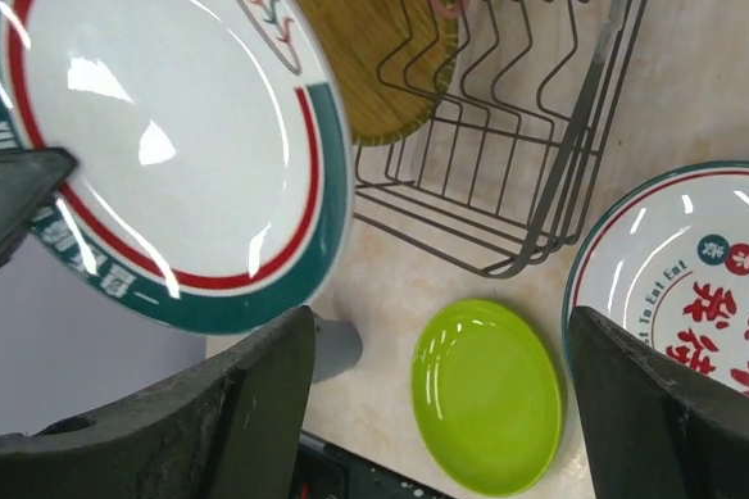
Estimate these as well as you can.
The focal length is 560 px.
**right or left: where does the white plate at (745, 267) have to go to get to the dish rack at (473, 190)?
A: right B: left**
B: left

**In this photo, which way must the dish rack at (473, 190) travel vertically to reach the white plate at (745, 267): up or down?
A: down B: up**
A: down

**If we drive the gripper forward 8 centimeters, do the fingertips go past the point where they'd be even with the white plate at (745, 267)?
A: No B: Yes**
A: No

